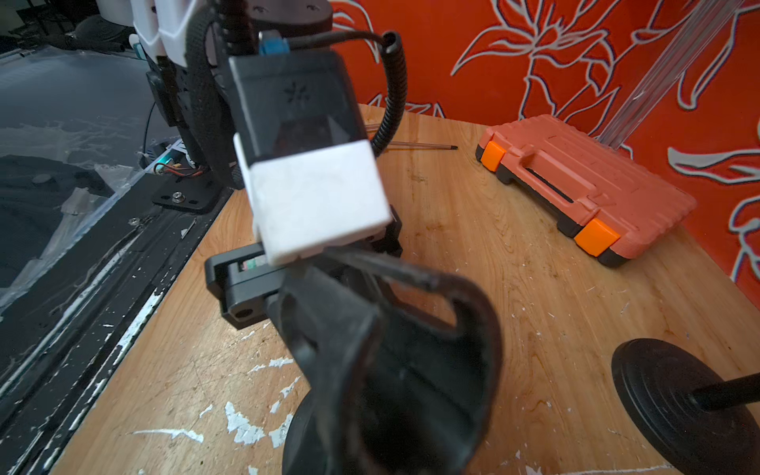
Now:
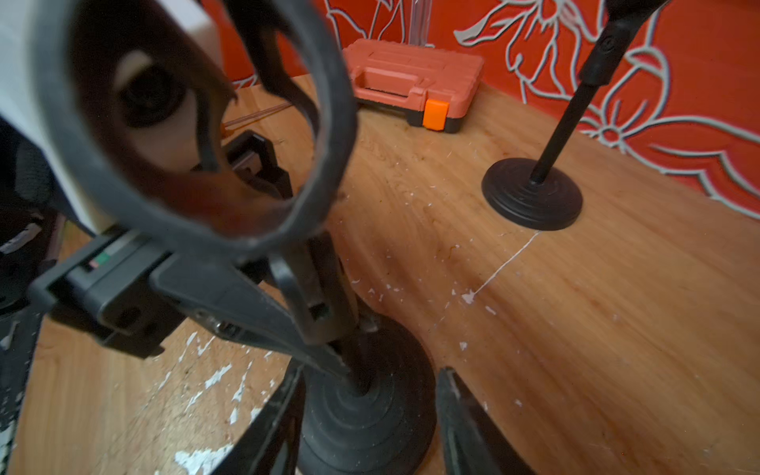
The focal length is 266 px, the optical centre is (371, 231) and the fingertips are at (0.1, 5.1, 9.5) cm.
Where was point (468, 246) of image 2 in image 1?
[562, 414]
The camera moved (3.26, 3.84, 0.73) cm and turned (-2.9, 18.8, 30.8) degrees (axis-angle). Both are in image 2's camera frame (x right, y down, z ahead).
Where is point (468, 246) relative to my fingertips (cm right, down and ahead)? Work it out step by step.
In image 1: (562, 414)
Lens distortion: small, but non-square pixels can throw off triangulation
Estimated depth ≈ 29.0 cm
Right of the camera ≈ 10.5 cm
Down from the camera ≈ 1.4 cm
From the fingertips = (right, down, depth) − fingertips = (10.5, 1.4, 29.0) − (0.1, 5.1, 9.5) = (10.4, -3.7, 19.5) cm
If I closed now, would that point be between the fingertips? no
